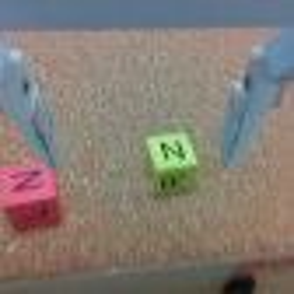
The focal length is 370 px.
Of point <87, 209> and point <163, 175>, point <163, 175> is higher.
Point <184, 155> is 35 millimeters above the work surface.
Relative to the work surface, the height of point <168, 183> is 16 millimeters.
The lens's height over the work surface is 256 millimeters.
